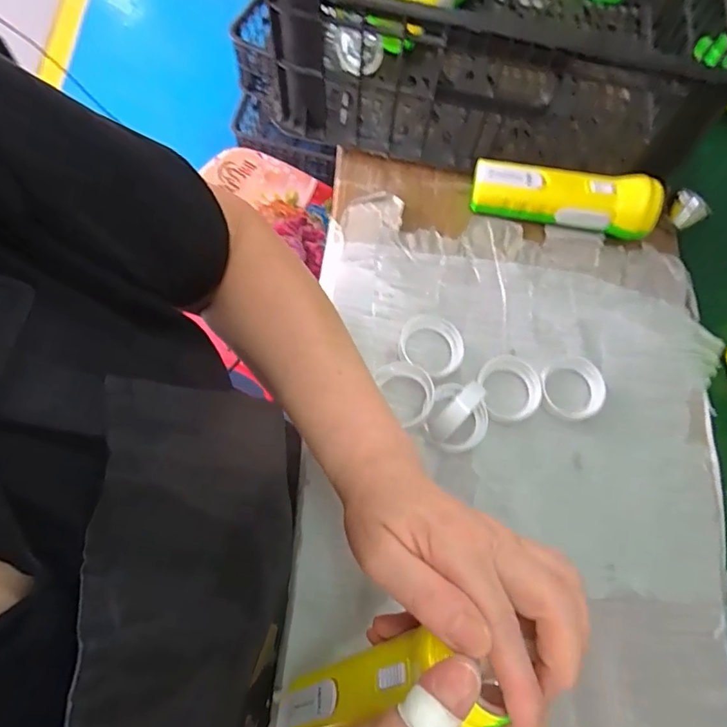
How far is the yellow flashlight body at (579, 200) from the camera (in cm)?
45.1
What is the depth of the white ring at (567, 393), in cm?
41.2
